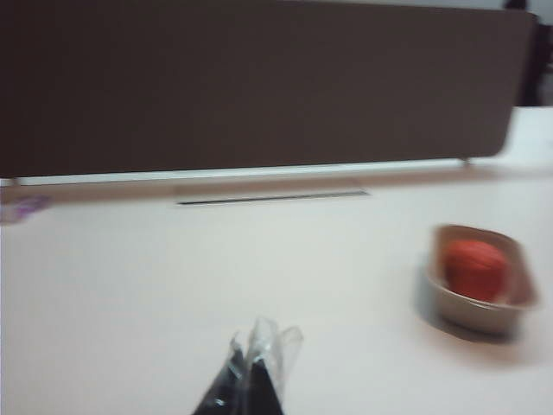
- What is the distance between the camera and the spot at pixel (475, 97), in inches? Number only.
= 34.2
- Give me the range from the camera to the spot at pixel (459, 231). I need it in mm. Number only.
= 556
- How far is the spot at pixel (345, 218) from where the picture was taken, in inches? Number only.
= 26.9
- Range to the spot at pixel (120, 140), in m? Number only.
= 0.762
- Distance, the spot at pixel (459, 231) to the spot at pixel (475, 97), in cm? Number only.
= 45.4
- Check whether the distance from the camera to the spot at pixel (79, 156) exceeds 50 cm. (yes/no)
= yes
